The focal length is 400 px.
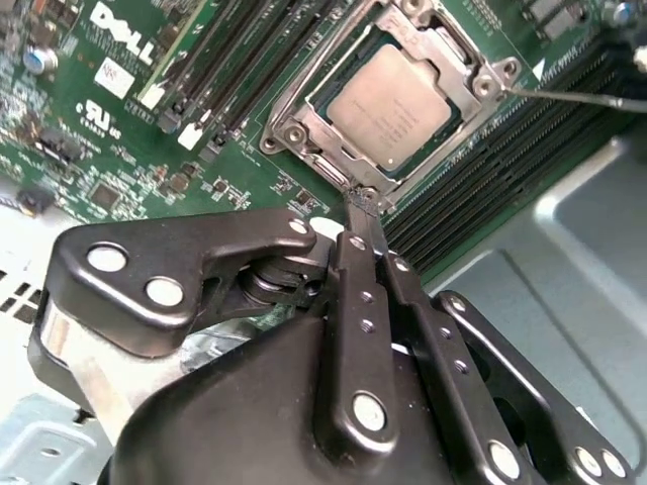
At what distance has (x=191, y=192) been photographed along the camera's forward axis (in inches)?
7.74

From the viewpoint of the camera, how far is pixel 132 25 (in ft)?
0.515

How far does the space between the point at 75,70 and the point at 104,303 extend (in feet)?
0.472

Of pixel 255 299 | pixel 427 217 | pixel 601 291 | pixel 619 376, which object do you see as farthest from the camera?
pixel 427 217

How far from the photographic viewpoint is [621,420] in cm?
12.6

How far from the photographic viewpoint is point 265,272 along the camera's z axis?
0.112m

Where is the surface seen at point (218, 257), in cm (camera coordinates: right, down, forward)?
(-2.3, 0.4, 9.1)

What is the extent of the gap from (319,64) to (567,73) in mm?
107

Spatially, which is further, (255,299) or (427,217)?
(427,217)

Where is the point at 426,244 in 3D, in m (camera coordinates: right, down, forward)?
(0.055, 0.003, 0.213)

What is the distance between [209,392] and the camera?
6.2 cm

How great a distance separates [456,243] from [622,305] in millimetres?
82

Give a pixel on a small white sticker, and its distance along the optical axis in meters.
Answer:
(111, 73), 0.166 meters

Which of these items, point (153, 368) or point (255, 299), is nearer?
point (153, 368)

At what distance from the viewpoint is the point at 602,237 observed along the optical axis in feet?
0.562

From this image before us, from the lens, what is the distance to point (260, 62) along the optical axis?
163 mm

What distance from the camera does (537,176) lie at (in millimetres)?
196

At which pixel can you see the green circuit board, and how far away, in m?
[130,136], 0.181 m

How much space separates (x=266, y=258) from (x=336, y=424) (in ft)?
0.188
